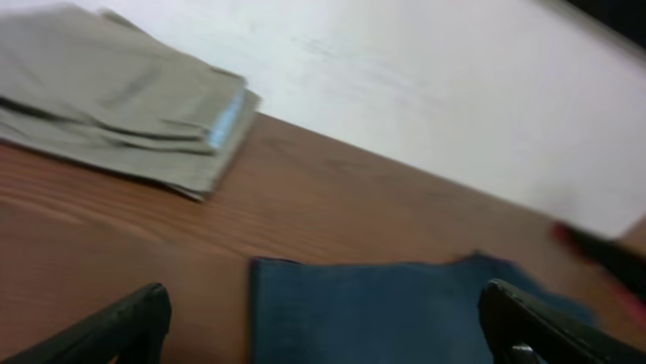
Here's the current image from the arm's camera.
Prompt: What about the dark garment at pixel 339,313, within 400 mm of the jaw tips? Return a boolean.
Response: true

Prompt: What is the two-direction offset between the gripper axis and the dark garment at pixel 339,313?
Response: right by 13 mm / down by 169 mm

